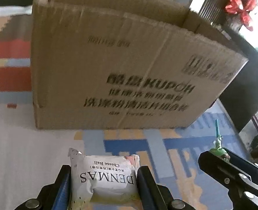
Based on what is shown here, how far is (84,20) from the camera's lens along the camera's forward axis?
0.363 feet

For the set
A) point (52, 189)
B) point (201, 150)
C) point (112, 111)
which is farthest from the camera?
point (201, 150)

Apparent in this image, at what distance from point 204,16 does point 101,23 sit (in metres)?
2.628

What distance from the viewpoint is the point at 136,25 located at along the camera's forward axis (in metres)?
0.124

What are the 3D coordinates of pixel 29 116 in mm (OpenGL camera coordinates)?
(-124, -13, -202)

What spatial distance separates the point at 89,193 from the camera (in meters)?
0.090

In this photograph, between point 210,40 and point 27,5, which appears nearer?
point 210,40

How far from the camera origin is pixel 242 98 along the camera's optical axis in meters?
0.611

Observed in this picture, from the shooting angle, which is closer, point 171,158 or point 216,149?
point 216,149

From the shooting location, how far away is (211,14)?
7.012 feet

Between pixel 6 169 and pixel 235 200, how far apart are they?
20.7 cm

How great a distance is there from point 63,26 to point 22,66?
198mm

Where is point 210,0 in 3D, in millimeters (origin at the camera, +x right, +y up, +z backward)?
(1139, 1436, -1981)

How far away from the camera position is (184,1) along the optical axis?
2.773 meters

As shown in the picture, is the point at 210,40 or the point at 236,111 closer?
the point at 210,40

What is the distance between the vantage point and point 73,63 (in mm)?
136

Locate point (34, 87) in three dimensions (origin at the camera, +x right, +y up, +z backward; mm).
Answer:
(-84, 17, -145)

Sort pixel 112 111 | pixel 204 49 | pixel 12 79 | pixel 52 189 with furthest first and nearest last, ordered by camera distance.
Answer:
pixel 12 79 → pixel 112 111 → pixel 204 49 → pixel 52 189

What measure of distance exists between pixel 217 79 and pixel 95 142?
0.166 metres

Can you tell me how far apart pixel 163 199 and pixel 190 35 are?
126mm

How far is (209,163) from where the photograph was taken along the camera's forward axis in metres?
0.146

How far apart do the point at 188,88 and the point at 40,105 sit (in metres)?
0.158

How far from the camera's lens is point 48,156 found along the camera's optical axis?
178 mm
